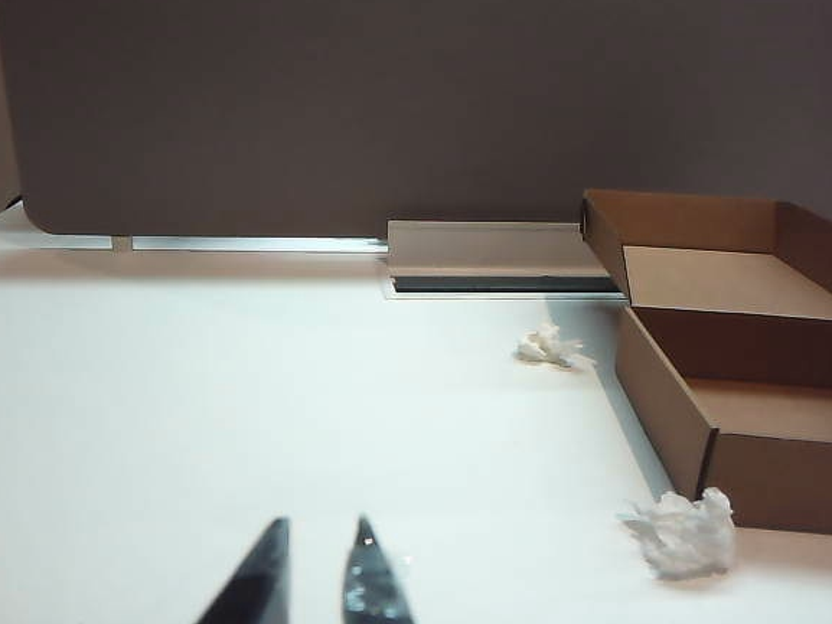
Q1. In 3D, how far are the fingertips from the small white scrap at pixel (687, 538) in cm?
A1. About 32.2 centimetres.

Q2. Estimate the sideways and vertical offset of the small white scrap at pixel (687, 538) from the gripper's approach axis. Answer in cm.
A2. Right 16.7 centimetres, then down 21.1 centimetres.

